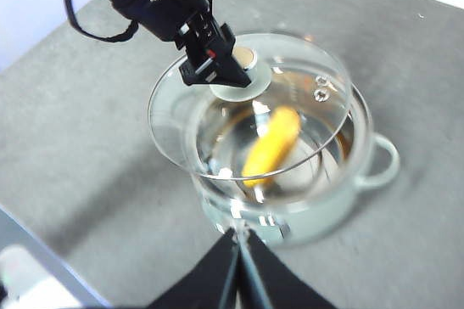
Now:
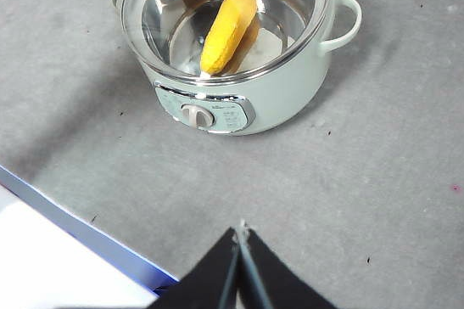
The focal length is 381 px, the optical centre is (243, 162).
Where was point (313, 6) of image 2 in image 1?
[353, 140]
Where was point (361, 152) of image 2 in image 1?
[386, 276]
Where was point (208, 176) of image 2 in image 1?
hidden
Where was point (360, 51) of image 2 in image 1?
hidden
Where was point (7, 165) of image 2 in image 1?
[45, 241]
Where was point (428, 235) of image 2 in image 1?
out of view
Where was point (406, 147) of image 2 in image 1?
[430, 277]
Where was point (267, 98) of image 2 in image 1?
[304, 222]
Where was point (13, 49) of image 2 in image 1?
[66, 126]
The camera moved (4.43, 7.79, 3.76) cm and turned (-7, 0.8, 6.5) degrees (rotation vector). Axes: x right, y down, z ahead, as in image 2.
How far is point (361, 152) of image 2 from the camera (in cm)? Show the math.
In image 1: (386, 276)
Lens distortion: small
Without the rotation = (386, 276) rotated by (7, -0.8, -6.5) degrees = (385, 211)
Parallax in y = 211 − 152 = 59 px
Pixels from centre = 211 − 162 = 49 px
Depth = (focal length × move down − pixels from centre × move ahead) ÷ parallax = (381 × 7.79 − 49 × 3.76) ÷ 59 = (2967.99 − 184.24) ÷ 59 = 2783.75 ÷ 59 = 47.2 cm
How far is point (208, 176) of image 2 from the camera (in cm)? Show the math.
In image 1: hidden, so can't triangulate
Depth by eye ≈ 50.5 cm
